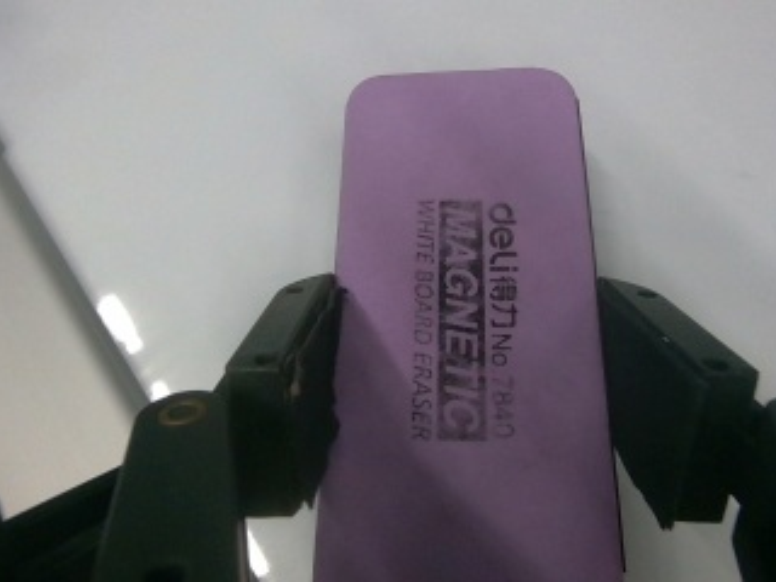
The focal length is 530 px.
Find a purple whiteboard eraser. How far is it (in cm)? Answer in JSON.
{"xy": [466, 493], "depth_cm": 7.9}
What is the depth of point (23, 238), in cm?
13.6
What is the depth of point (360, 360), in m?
0.086
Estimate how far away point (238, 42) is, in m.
0.159
